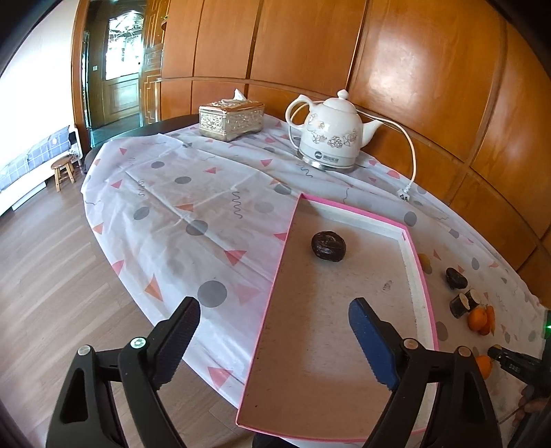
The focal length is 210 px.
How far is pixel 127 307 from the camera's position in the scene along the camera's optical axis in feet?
0.708

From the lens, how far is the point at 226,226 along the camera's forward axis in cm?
28.0

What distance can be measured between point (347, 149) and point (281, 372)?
44.9cm

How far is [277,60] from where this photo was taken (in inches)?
20.27

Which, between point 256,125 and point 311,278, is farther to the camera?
point 256,125

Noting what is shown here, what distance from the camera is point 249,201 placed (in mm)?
333

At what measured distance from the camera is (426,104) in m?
0.349

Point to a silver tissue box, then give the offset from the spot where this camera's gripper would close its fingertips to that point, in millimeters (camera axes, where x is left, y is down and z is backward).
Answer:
[231, 118], offset (110, -354, -353)

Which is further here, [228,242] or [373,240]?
[373,240]

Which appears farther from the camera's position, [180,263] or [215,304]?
[180,263]

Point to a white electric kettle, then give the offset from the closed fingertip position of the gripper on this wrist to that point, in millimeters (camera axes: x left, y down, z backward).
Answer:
[329, 140], offset (-122, -254, -287)

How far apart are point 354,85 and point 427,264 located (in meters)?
0.501

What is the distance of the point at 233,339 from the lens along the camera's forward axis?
179 millimetres

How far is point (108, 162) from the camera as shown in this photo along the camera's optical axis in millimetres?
354

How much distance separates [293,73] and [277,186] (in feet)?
1.513

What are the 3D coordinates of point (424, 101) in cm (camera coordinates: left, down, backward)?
(-38.5, -35.3, -34.8)

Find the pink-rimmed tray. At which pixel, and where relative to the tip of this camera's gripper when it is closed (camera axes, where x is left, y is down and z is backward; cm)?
(418, 276), offset (-19.4, 1.4, -10.2)

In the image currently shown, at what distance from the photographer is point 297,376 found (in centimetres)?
15.7

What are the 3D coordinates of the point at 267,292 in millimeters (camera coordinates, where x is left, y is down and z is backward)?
(7, 55, -219)

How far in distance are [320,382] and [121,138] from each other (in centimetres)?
67.8
